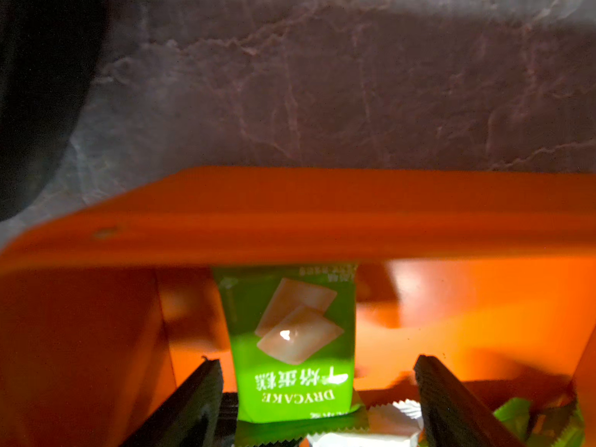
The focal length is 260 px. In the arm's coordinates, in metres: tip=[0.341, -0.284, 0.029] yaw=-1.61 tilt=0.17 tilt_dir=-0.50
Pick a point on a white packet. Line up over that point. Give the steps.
White packet: at (390, 437)
Spot straight below the gripper: (320, 370)
Gap right in the image ≈ 0.031 m
Gap up in the image ≈ -0.039 m
Image right, in the arm's axes = (cos(yaw), sin(yaw)) = (cos(-1.61), sin(-1.61)) = (-0.039, -0.999)
Image up, in the arm's axes = (-sin(yaw), cos(yaw)) = (0.999, -0.039)
Move = gap right × image right + gap up × image up = 0.031 × (-0.039, -0.999) + (-0.039) × (0.999, -0.039) = (-0.040, -0.029) m
Target = tip + move = (0.341, -0.284) + (-0.040, -0.029) = (0.301, -0.313) m
Distance to move = √((-0.040)² + (-0.029)²) = 0.049 m
Lined up before moving (within 0.02 m)? 0.049 ≥ 0.02, so no
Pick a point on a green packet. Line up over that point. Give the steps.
Green packet: at (288, 306)
Spot straight below the gripper: (320, 370)
Gap right in the image ≈ -0.010 m
Gap up in the image ≈ 0.028 m
Image right, in the arm's axes = (cos(yaw), sin(yaw)) = (cos(-1.61), sin(-1.61)) = (-0.039, -0.999)
Image up, in the arm's axes = (-sin(yaw), cos(yaw)) = (0.999, -0.039)
Move = gap right × image right + gap up × image up = -0.010 × (-0.039, -0.999) + 0.028 × (0.999, -0.039) = (0.028, 0.009) m
Target = tip + move = (0.341, -0.284) + (0.028, 0.009) = (0.369, -0.275) m
Distance to move = √(0.028² + 0.009²) = 0.029 m
Lined up before moving (within 0.02 m)? 0.029 ≥ 0.02, so no
